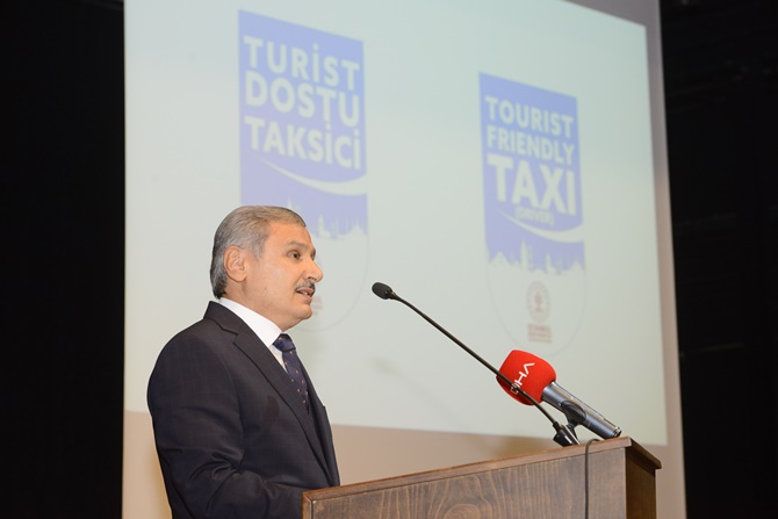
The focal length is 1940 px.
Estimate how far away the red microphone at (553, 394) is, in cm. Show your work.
Opposite edges: (498, 369), (621, 431)
True size across the line of sight ≈ 26.4 cm
Apparent size = sqrt((621 - 498)^2 + (431 - 369)^2) = 138 px
Distance = focal length * true size / apparent size = 1940 * 26.4 / 138 = 371.1 cm
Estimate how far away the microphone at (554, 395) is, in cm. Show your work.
Opposite edges: (503, 363), (619, 436)
True size across the line of sight ≈ 26.6 cm
Apparent size = sqrt((619 - 503)^2 + (436 - 363)^2) = 137 px
Distance = focal length * true size / apparent size = 1940 * 26.6 / 137 = 376.7 cm
